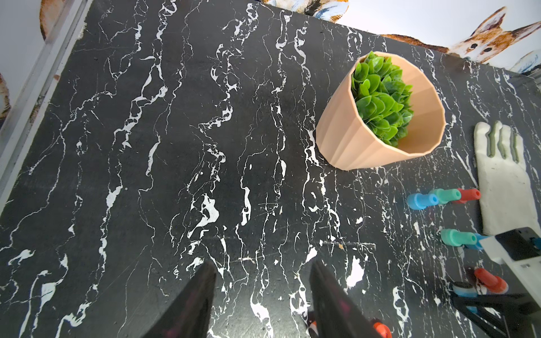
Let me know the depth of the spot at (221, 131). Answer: 0.298 m
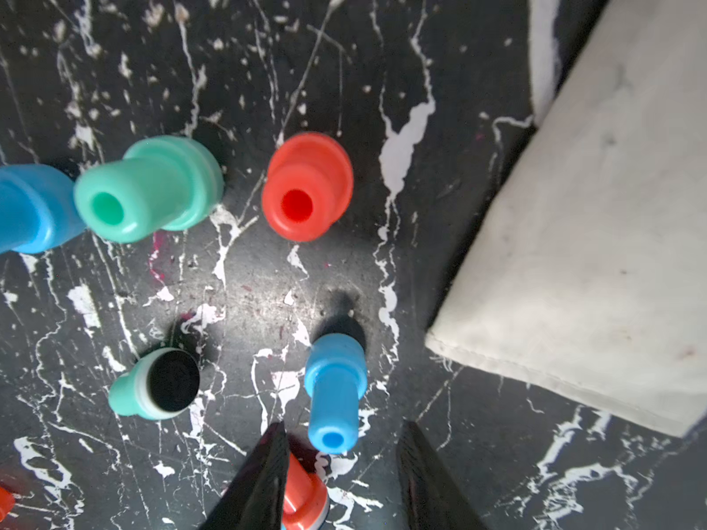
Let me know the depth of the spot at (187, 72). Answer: 0.091 m
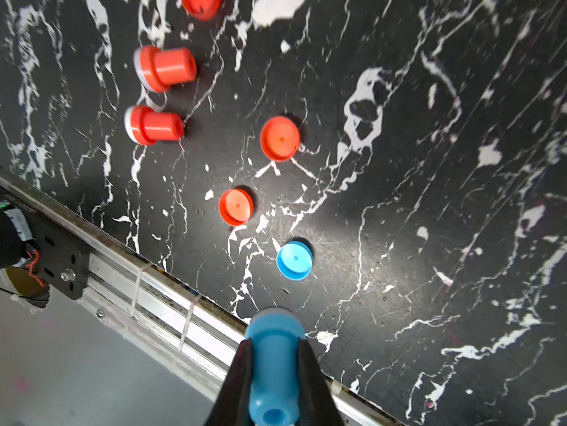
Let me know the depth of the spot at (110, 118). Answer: 0.202 m
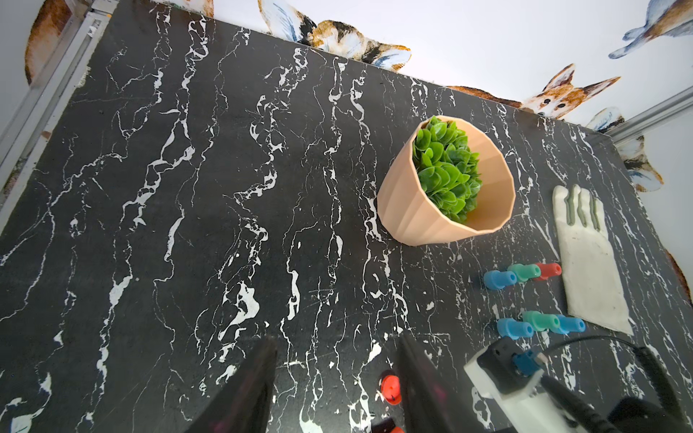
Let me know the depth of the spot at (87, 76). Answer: 0.303 m
